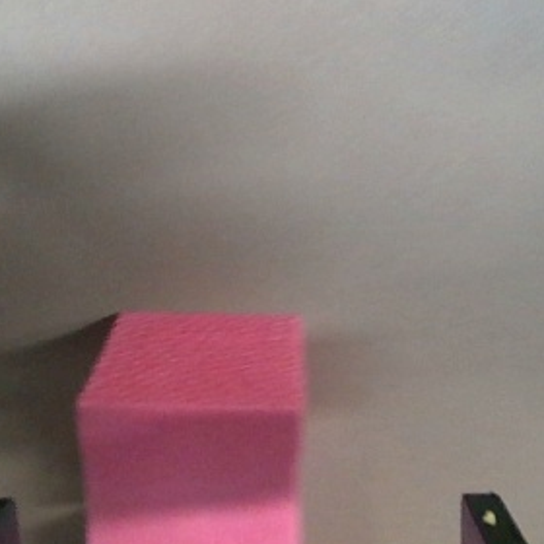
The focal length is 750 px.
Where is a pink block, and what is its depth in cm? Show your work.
Pixel: (191, 408)
Endpoints: (79, 451), (297, 455)
Size in pixels = √((297 - 79)² + (455 - 451)²) = 218 px
Real size ≈ 5.5 cm
Depth = focal length × real size / size in pixels = 750 × 5.5 / 218 = 18.9 cm
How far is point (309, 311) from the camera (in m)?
0.252
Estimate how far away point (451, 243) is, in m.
0.246
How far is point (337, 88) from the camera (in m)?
0.231
